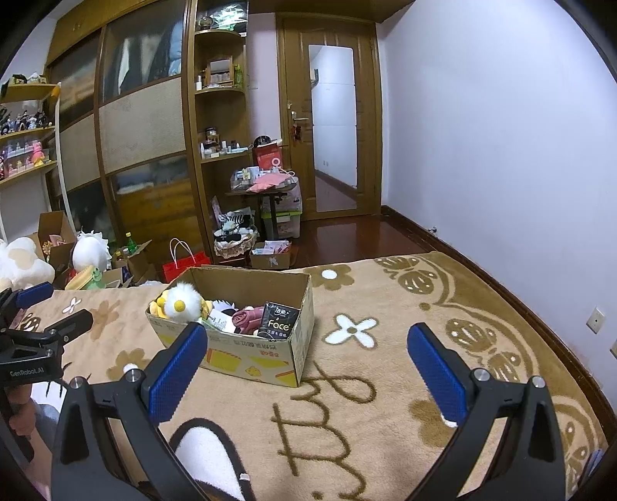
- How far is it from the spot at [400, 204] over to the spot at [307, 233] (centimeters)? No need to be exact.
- 87 cm
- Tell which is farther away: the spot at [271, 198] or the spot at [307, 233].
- the spot at [307, 233]
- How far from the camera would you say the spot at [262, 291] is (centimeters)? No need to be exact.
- 41 cm
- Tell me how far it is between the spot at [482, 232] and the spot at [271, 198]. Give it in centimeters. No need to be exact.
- 128 cm
